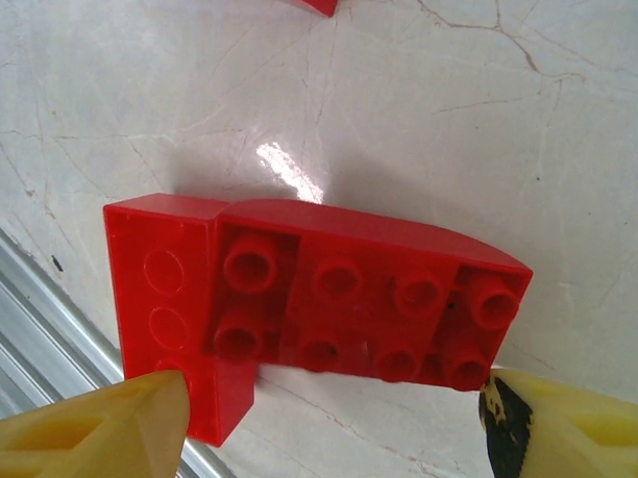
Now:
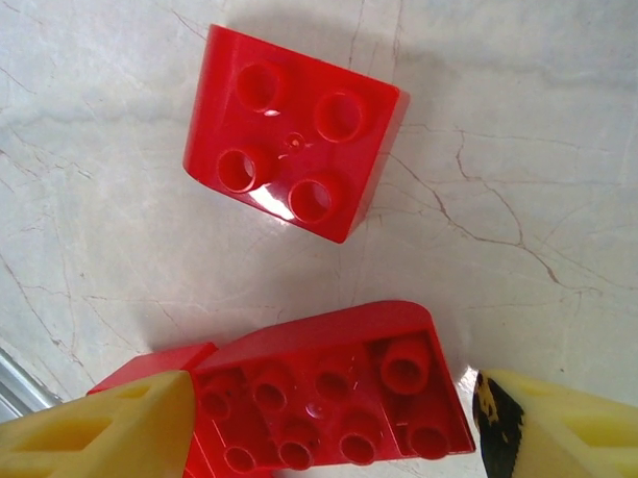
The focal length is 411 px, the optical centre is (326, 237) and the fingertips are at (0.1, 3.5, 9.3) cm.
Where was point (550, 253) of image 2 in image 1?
[530, 35]
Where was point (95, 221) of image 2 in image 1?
[66, 48]
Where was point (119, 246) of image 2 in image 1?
[89, 75]
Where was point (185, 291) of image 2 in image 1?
[153, 120]
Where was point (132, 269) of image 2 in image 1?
[102, 100]
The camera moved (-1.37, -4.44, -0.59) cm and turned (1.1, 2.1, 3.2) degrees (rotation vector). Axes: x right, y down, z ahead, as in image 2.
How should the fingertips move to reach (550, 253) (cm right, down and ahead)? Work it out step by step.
Match in image 1: (530, 35)
Lens distortion: small
Corrected for the turn = (530, 35) rotated by (-1.1, -2.1, -3.2) degrees = (499, 38)
Shift in y = 38 - 253 = -215 px
Pixels from centre = 38 - 237 = -199 px
Depth = (focal length × move down - pixels from centre × move ahead) / shift = (411 × (-4.44) - (-199) × (-0.59)) / (-215) = (-1824.84 - 117.41) / (-215) = -1942.25 / (-215) = 9.0 cm
Right of the camera = (x - centre x) × depth / focal length = (550 - 326) × 9.0 / 411 = 4.9 cm
Down from the camera = (y - centre y) × depth / focal length = (253 - 237) × 9.0 / 411 = 0.4 cm
Offset = (right, down, depth) - fingertips = (4.9, 0.4, 9.0) - (0.1, 3.5, 9.3) = (4.8, -3.1, -0.3) cm
Between the fingers? no
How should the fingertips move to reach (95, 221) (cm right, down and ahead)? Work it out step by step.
Match in image 1: (66, 48)
Lens distortion: small
Corrected for the turn = (66, 48) rotated by (-1.1, -2.1, -3.2) degrees = (36, 68)
Shift in y = 68 - 221 = -153 px
Pixels from centre = 68 - 237 = -169 px
Depth = (focal length × move down - pixels from centre × move ahead) / shift = (411 × (-4.44) - (-169) × (-0.59)) / (-153) = (-1824.84 - 99.71) / (-153) = -1924.55 / (-153) = 12.6 cm
Right of the camera = (x - centre x) × depth / focal length = (95 - 326) × 12.6 / 411 = -7.1 cm
Down from the camera = (y - centre y) × depth / focal length = (221 - 237) × 12.6 / 411 = -0.5 cm
Offset = (right, down, depth) - fingertips = (-7.1, -0.5, 12.6) - (0.1, 3.5, 9.3) = (-7.2, -4.0, 3.3) cm
Between the fingers? no
